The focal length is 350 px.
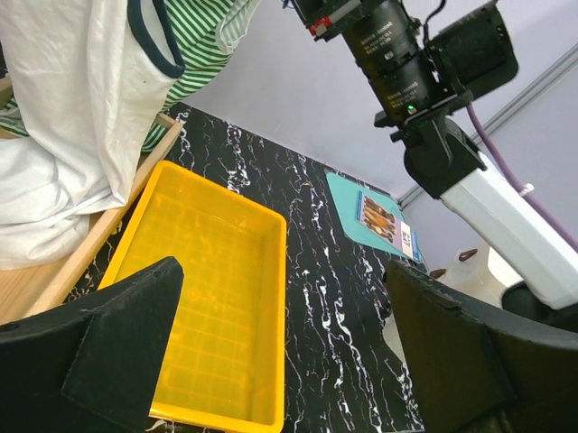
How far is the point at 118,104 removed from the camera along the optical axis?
1.329 feet

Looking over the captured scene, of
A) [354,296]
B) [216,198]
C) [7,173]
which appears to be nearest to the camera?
[7,173]

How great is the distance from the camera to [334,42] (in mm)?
784

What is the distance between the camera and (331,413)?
53.2cm

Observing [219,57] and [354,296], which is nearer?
[219,57]

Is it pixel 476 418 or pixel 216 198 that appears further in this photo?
pixel 216 198

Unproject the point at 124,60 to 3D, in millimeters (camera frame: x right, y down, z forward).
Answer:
(-182, -175, 383)

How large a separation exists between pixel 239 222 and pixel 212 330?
0.217 m

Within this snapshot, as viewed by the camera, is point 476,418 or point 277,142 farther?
point 277,142

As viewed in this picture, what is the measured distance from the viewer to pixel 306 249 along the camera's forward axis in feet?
2.448

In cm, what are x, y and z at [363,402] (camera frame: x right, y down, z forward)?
(12.1, 30.3, 57.8)

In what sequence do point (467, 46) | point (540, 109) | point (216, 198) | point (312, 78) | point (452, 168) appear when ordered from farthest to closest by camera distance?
1. point (540, 109)
2. point (312, 78)
3. point (216, 198)
4. point (452, 168)
5. point (467, 46)

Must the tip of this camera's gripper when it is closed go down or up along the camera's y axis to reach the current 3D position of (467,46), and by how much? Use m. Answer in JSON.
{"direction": "up", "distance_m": 0.168}

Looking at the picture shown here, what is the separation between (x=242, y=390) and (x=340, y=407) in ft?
0.573

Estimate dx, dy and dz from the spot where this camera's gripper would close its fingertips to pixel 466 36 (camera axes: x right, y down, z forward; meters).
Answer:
(0.151, -0.175, 0.146)

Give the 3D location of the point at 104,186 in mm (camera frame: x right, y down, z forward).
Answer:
(-244, -44, 459)

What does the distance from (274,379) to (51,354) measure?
16.52 inches

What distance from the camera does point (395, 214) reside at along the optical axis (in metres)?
1.107

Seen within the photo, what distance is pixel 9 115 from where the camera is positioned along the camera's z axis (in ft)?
1.641

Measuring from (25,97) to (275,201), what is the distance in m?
0.485

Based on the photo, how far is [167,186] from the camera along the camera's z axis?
1.961 ft

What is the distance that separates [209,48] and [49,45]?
0.213 meters

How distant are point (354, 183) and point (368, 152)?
0.337ft

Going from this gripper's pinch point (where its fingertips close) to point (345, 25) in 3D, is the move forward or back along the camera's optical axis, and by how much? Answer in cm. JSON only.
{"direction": "forward", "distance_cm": 14.9}

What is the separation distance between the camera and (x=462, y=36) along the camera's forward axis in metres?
0.296

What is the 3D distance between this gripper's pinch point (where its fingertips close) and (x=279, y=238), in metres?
0.477

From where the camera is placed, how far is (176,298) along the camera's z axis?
0.468ft
